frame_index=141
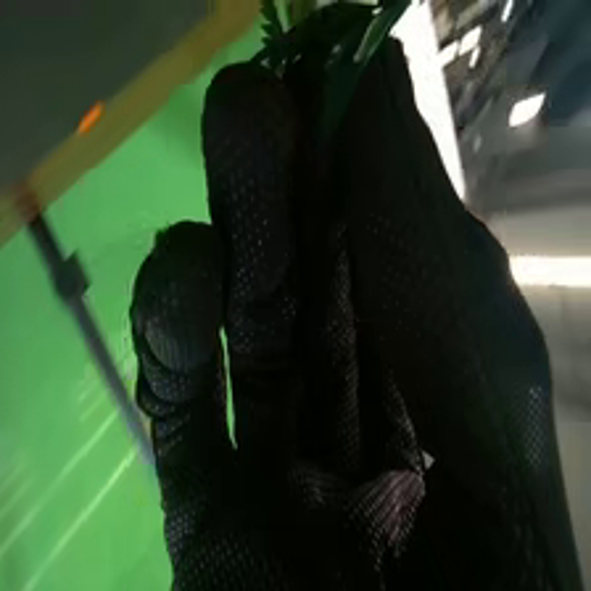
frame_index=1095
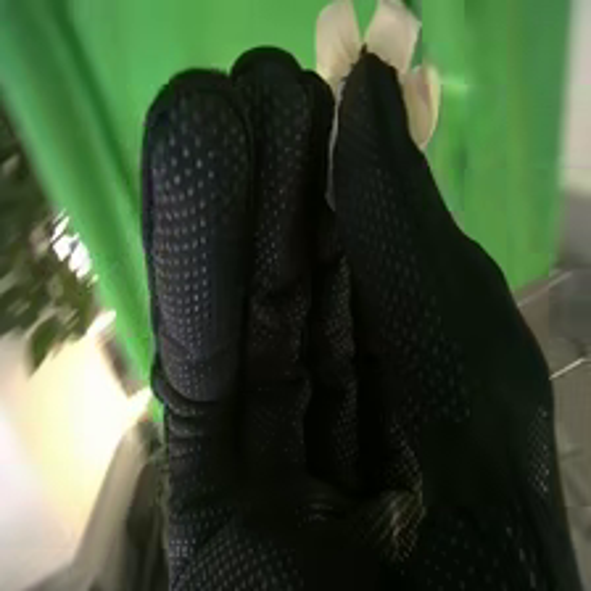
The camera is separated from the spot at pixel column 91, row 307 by two thousand two hundred eleven millimetres.
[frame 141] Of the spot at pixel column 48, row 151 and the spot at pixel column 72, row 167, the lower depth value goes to the spot at pixel column 48, row 151.
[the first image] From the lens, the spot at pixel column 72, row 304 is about three hundred seventy-eight millimetres away.
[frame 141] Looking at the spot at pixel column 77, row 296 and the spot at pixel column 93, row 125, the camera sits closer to the spot at pixel column 93, row 125.
